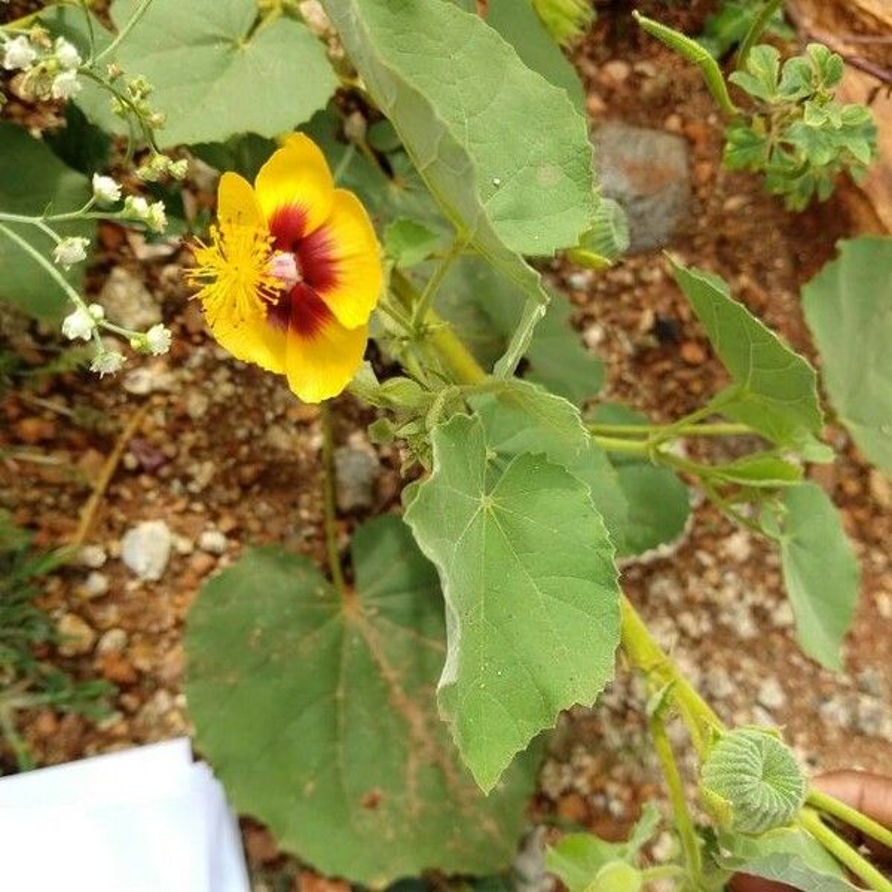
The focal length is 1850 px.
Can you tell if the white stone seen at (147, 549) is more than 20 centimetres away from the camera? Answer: yes
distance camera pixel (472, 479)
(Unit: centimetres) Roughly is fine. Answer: 32
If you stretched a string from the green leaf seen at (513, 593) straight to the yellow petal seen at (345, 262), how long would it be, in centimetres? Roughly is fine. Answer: 6
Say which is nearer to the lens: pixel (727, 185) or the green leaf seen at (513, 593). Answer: green leaf seen at (513, 593)
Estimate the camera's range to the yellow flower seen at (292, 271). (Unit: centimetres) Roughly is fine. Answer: 32
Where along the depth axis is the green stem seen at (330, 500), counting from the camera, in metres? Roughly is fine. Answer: 0.40
